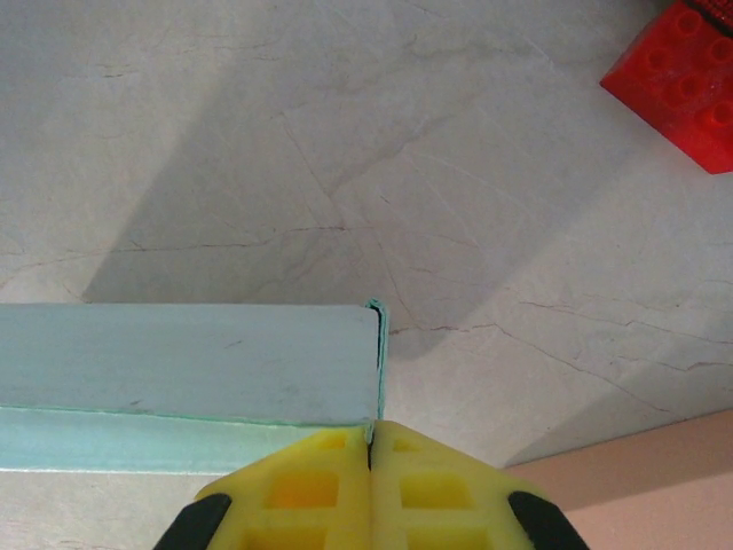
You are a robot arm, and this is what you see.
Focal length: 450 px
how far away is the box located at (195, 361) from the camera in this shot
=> Close to 9.7 centimetres.
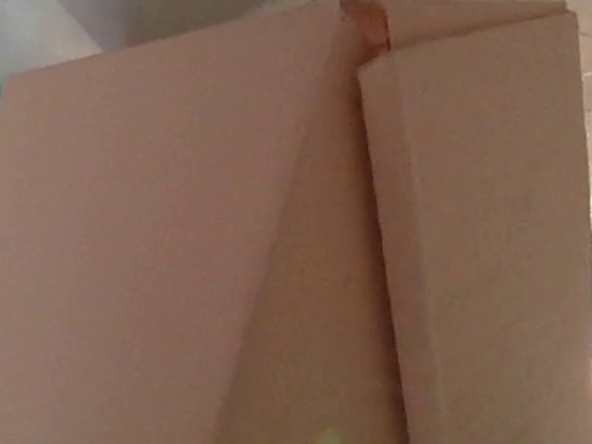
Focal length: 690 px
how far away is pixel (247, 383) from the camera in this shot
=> Close to 7.3 centimetres.
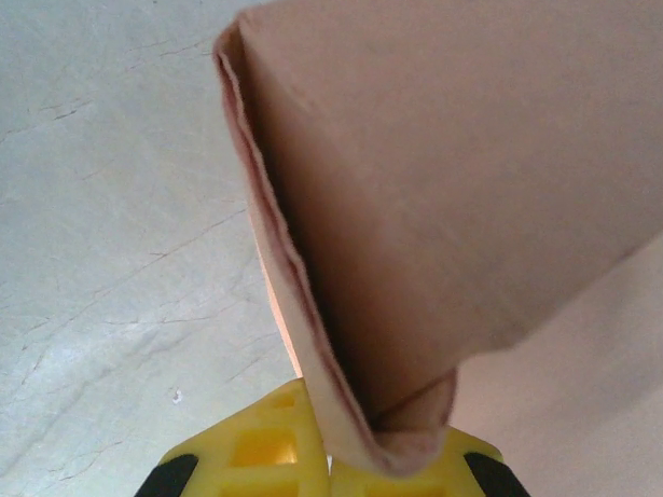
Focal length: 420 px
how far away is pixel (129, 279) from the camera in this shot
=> Close to 21.8 centimetres.
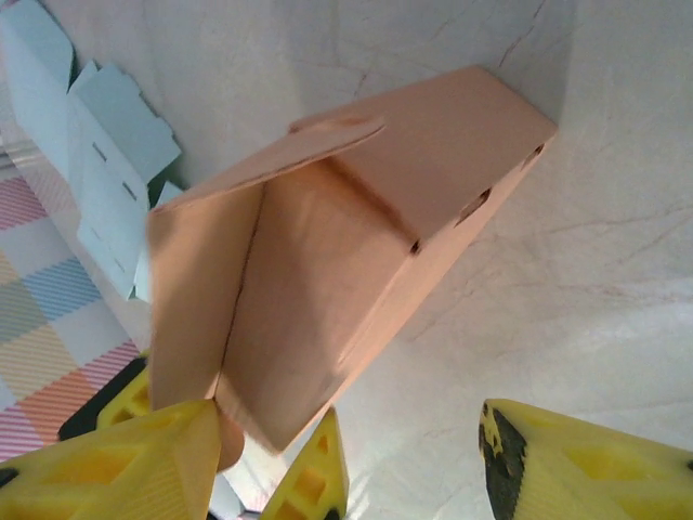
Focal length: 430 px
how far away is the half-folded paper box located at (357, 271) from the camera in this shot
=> Close to 9.7 centimetres.
